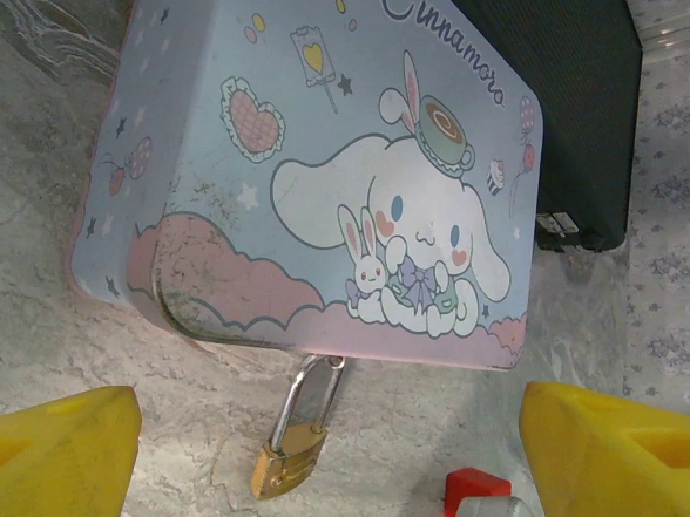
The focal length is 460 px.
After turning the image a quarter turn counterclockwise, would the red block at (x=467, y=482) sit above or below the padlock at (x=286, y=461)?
Above
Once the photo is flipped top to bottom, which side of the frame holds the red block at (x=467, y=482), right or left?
Right
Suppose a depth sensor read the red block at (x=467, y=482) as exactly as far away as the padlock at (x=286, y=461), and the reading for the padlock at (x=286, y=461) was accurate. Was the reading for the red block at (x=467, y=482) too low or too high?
Too low
